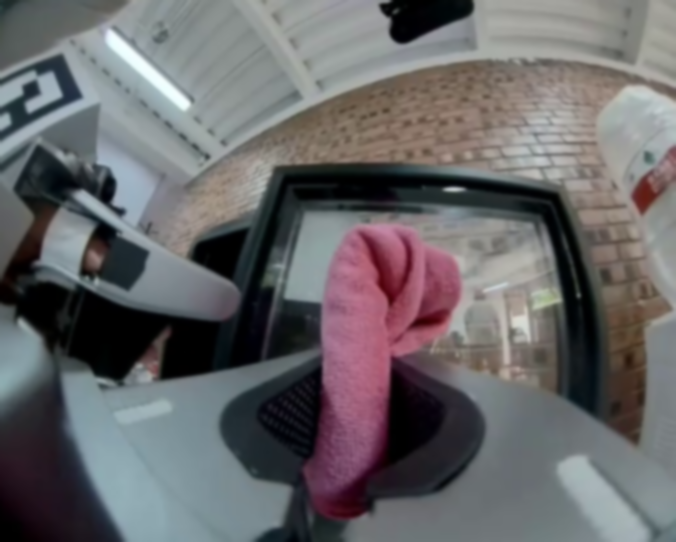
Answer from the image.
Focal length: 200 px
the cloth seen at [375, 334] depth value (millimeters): 83
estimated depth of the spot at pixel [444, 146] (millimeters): 598
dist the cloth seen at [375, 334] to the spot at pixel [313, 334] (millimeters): 111
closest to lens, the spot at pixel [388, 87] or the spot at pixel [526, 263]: spot at pixel [526, 263]
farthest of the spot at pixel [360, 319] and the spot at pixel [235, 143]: spot at pixel [235, 143]
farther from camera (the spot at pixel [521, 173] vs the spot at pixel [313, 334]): spot at pixel [521, 173]
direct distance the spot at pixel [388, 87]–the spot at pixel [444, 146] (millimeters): 745
